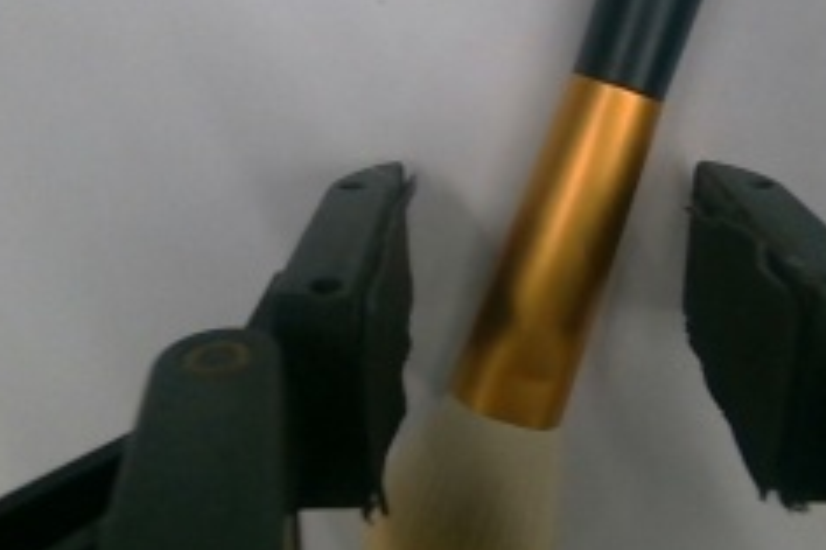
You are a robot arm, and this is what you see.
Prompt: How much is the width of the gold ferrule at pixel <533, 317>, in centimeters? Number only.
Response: 1.3

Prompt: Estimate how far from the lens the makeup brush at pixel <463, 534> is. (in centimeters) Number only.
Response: 10.2

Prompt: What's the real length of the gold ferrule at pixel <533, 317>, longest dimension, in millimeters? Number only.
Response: 46

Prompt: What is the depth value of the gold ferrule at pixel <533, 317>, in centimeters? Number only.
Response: 9.9

